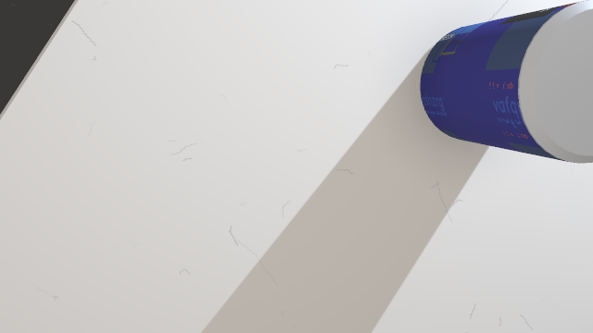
Q1. Can you see whether the spot at [283, 11] or the can at pixel [517, 83] is farther from the camera?
A1. The more distant is the spot at [283, 11].

Q2. Is the spot at [497, 11] at a shallower depth than the spot at [462, 110]? Answer yes or no.
A2. no

Q3. Give the depth of the spot at [426, 16] relative to the camera. (Unit: millimeters)
A3. About 322 mm.

Q4. Depth reading at the spot at [193, 292]? (Unit: millimeters)
A4. It's about 320 mm away.

Q5. Need depth of the spot at [456, 95] from the camera. (Unit: millimeters)
A5. About 281 mm from the camera.

Q6. depth of the spot at [110, 330]
(Unit: millimeters)
A6. Somewhere near 313 mm.

